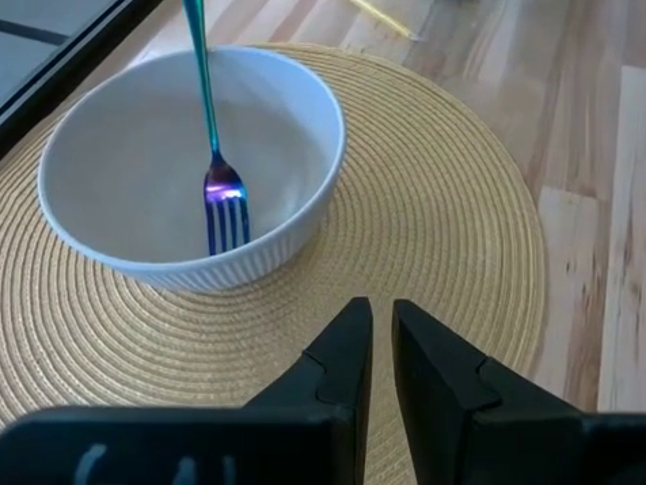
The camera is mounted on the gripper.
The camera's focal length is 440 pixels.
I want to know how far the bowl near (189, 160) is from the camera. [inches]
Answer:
11 inches
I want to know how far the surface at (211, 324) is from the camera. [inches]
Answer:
10 inches
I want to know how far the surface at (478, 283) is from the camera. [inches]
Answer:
10 inches
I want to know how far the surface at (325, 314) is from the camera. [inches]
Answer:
10 inches
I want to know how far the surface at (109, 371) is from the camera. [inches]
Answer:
9 inches
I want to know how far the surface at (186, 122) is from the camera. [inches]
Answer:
11 inches
